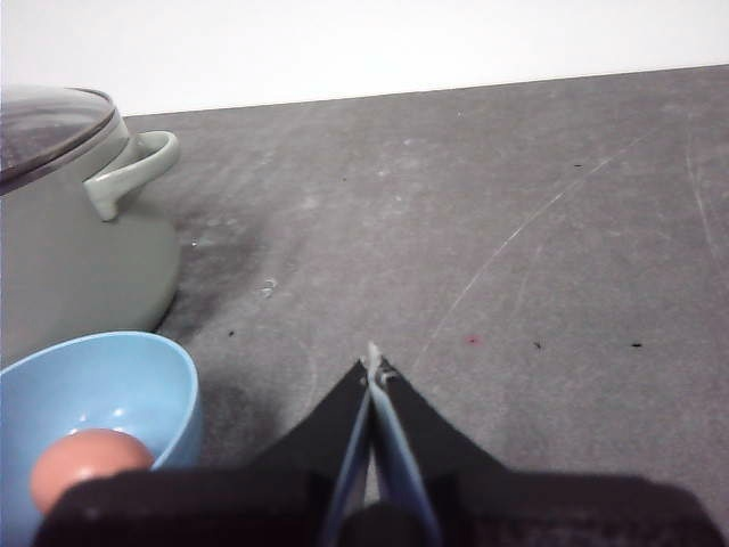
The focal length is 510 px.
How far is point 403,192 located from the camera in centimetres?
49.0

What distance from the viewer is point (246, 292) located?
0.385m

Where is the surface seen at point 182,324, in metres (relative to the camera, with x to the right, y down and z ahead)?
(-0.134, 0.037, 0.362)

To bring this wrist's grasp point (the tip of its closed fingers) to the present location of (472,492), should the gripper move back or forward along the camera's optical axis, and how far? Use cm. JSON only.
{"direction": "back", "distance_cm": 7.9}

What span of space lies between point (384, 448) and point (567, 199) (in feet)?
1.246

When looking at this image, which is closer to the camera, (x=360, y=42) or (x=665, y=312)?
(x=665, y=312)

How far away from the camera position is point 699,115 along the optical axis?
21.33 inches

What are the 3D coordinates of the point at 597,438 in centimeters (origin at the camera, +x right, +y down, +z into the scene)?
(10.6, 7.9, 24.5)

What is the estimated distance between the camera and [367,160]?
56.6 centimetres

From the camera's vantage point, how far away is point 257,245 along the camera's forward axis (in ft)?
1.446

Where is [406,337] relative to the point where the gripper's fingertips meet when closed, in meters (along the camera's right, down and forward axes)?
(0.020, 0.015, 0.187)

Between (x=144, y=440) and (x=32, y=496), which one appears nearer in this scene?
(x=32, y=496)

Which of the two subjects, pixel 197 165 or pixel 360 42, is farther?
pixel 360 42

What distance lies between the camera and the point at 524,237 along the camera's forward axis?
395mm

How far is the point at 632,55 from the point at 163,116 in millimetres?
686

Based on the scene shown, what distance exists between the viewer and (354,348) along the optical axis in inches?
12.57

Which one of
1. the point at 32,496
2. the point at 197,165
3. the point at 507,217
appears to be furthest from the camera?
the point at 197,165

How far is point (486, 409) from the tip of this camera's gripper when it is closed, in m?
0.153

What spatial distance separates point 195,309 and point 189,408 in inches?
6.68

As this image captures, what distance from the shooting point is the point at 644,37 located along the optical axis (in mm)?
660

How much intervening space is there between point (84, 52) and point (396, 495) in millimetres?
906

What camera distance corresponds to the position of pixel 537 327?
312mm

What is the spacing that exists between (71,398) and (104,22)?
27.29 inches

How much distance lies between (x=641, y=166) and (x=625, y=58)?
299 mm

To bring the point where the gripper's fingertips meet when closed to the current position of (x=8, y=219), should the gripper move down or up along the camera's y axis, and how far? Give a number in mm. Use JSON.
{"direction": "up", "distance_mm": 51}

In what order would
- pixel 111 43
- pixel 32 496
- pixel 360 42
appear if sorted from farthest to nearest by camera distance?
1. pixel 111 43
2. pixel 360 42
3. pixel 32 496

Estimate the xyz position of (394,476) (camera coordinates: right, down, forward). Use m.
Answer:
(0.004, 0.038, 0.096)
